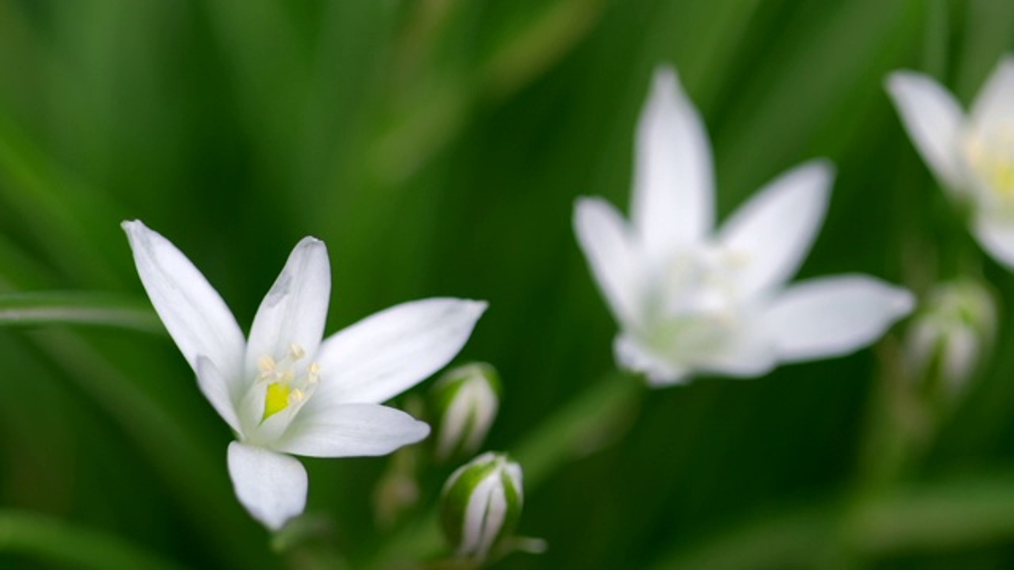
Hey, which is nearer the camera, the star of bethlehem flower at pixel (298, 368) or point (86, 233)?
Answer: The star of bethlehem flower at pixel (298, 368)
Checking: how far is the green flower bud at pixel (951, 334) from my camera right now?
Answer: 190 mm
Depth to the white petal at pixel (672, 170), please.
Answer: 203 mm
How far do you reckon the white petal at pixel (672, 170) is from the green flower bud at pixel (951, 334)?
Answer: 31 mm
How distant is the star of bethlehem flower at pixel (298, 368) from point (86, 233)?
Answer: 37 mm
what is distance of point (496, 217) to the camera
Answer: 237 mm
